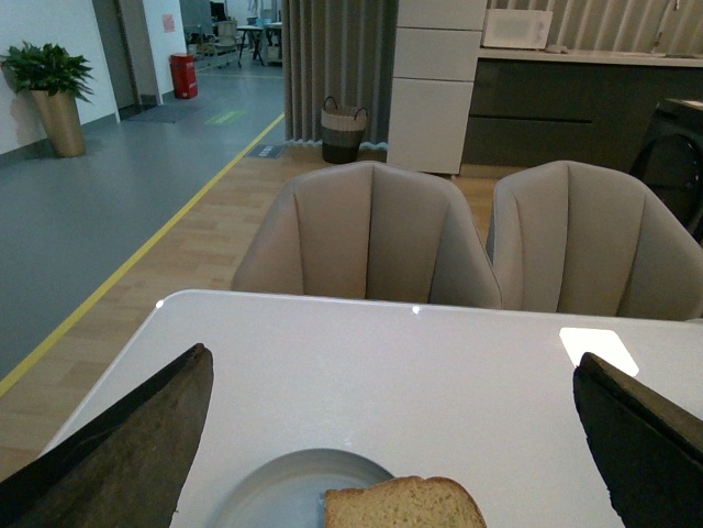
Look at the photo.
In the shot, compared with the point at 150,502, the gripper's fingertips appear higher.
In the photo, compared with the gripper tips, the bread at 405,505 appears lower.
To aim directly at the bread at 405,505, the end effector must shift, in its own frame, down.
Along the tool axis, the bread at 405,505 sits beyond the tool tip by 15 cm.
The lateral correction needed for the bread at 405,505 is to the right.
